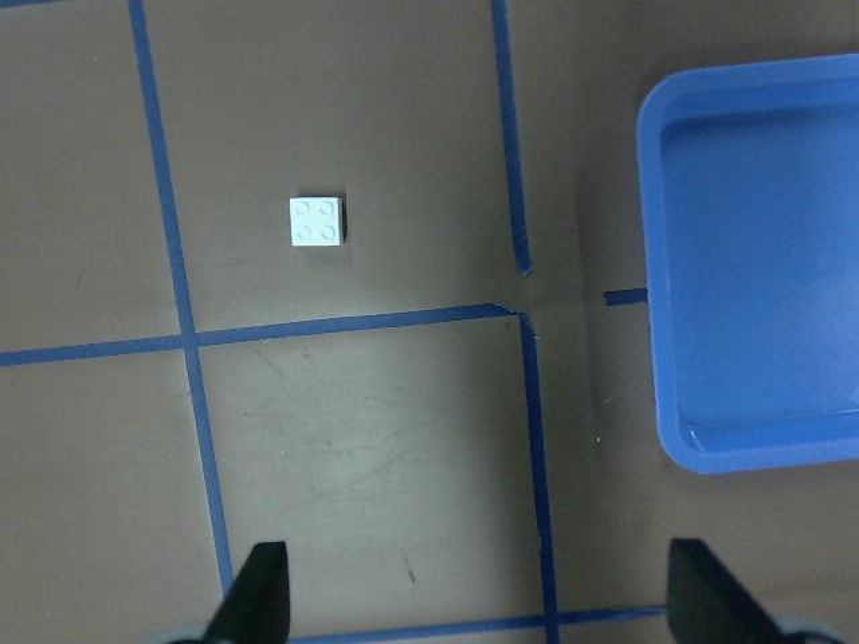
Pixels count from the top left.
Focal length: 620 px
Q: Out of reach or not: with a 200 mm straight-line reach from the fingertips, is the block at (318, 222) out of reach?
A: Yes
Q: Which direction, right or left, gets the block at (318, 222) over to the tray at (752, 256)?
A: right
Q: Assess: does a 500 mm forward motion of the gripper take the fingertips past the tray at (752, 256)?
A: Yes
